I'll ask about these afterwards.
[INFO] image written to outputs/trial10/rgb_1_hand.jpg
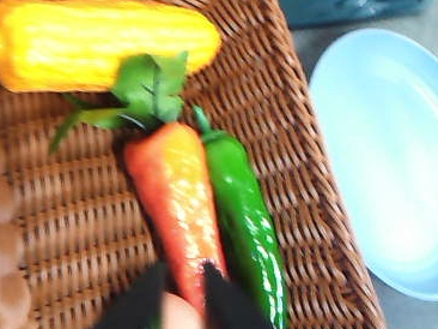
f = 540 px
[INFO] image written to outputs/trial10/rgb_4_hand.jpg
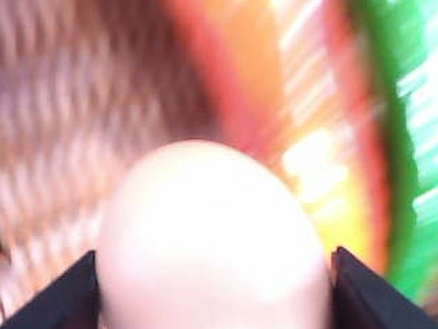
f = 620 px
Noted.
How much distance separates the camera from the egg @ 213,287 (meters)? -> 0.103 m
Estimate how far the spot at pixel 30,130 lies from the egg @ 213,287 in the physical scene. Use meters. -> 0.092 m
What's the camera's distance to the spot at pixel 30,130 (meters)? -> 0.174 m
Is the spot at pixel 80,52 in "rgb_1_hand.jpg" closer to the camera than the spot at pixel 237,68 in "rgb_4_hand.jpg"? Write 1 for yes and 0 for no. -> 0
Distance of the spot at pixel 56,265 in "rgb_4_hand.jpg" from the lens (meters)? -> 0.186 m
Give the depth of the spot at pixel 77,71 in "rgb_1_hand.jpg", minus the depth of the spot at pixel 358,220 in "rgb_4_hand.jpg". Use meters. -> 0.081 m
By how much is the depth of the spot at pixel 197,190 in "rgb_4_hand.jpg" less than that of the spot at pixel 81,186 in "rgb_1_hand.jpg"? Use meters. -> 0.171 m
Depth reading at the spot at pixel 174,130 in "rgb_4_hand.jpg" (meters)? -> 0.182 m
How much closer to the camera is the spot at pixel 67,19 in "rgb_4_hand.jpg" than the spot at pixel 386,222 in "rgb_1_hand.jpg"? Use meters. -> 0.247 m
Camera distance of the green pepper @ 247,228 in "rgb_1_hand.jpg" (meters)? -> 0.297 m
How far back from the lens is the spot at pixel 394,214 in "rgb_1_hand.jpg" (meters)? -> 0.421 m
